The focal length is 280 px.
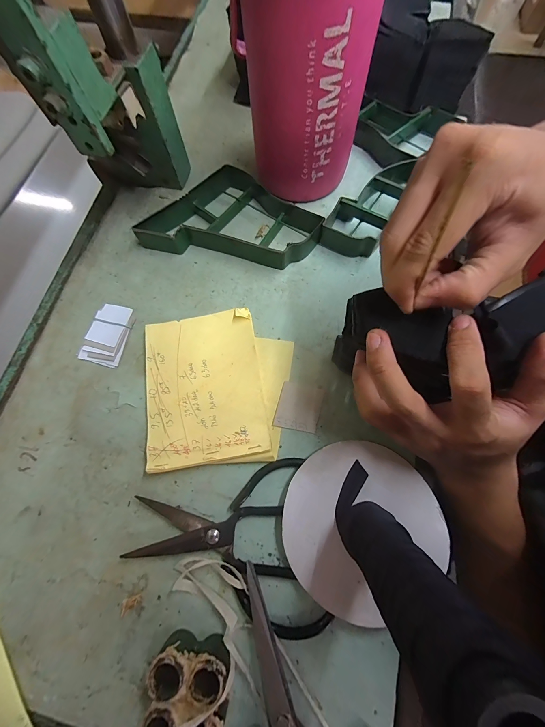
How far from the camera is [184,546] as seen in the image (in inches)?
9.50

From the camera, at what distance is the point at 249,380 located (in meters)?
0.28

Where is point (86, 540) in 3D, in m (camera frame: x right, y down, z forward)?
(-0.168, 0.160, 0.255)

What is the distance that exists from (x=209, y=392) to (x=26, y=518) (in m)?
0.20

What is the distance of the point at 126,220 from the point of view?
364 millimetres

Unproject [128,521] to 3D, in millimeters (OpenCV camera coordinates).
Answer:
(-131, 144, 257)

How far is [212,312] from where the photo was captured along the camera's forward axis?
1.042 feet

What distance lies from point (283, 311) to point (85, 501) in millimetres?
268

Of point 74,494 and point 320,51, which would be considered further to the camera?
point 74,494

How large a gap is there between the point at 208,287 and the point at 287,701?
370 millimetres

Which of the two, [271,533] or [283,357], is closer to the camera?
[271,533]

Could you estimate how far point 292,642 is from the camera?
0.23 m

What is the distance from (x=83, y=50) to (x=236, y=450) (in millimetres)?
332

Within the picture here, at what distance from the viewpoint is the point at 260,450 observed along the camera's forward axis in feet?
0.84

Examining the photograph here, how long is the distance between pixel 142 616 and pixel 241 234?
398mm

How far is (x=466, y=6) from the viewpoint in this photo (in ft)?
4.17

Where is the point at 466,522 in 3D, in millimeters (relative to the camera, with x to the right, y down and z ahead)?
(171, 139, 248)

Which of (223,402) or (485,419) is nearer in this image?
(485,419)

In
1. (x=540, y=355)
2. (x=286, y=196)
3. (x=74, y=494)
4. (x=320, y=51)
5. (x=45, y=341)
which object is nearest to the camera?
(x=540, y=355)

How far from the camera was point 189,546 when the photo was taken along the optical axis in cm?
24.1

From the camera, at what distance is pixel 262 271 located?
1.100 ft

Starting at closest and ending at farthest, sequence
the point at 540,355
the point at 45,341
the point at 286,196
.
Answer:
1. the point at 540,355
2. the point at 45,341
3. the point at 286,196

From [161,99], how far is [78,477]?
1.281ft
